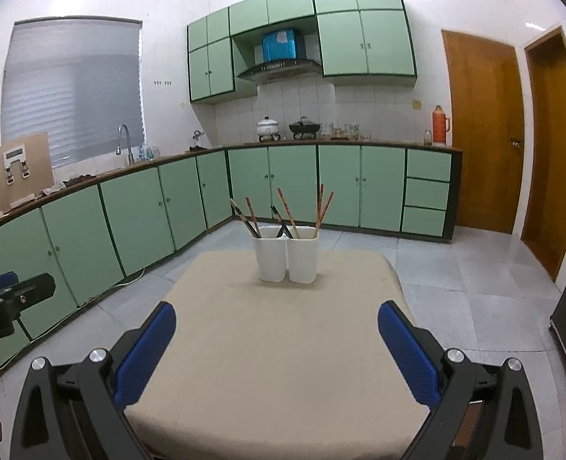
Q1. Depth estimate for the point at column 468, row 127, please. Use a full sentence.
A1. The photo places the point at column 468, row 127 at a depth of 173 centimetres.

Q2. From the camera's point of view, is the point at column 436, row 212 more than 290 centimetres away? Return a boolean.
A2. false

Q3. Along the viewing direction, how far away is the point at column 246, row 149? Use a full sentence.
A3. The point at column 246, row 149 appears at a camera distance of 226 centimetres.

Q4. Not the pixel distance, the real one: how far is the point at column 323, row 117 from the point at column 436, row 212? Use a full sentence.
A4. In the real scene, the point at column 323, row 117 and the point at column 436, row 212 are separated by 145 centimetres, point to point.

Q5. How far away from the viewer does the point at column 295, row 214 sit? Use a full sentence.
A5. The estimated depth of the point at column 295, row 214 from the camera is 231 centimetres.

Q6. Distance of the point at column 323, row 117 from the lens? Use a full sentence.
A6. The distance from the camera to the point at column 323, row 117 is 235 centimetres.

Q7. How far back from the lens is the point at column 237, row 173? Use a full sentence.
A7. Seen from the camera, the point at column 237, row 173 lies at a depth of 241 centimetres.

